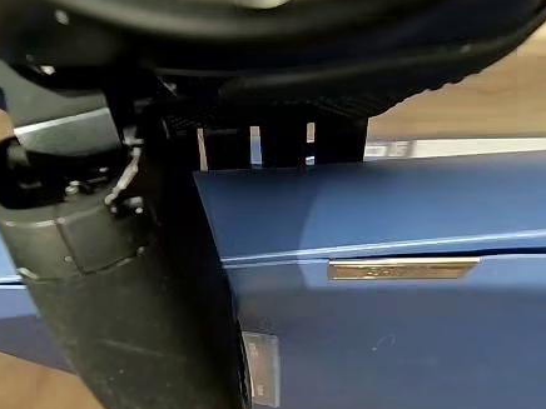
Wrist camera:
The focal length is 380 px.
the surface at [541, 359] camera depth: 12 centimeters
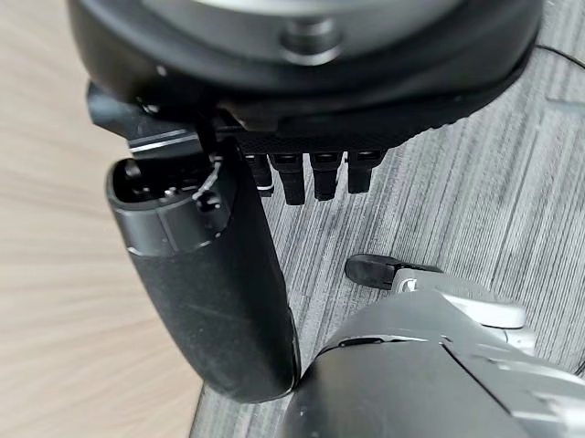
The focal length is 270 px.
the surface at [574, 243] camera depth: 51 centimeters
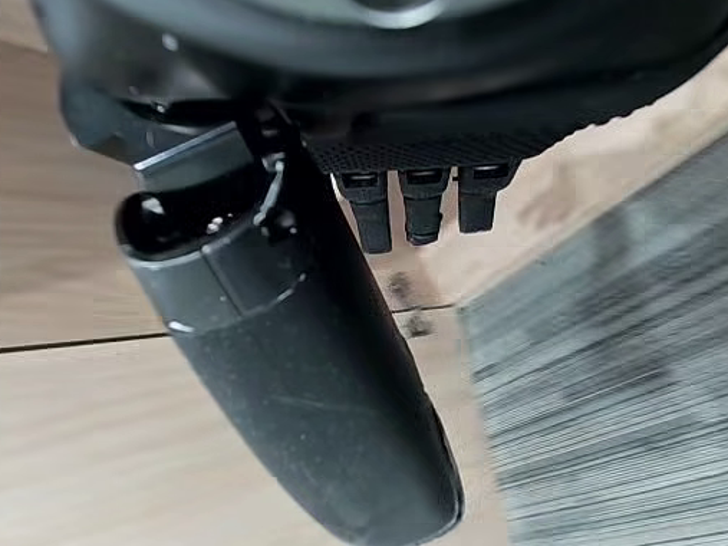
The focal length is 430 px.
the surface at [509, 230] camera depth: 62 centimeters
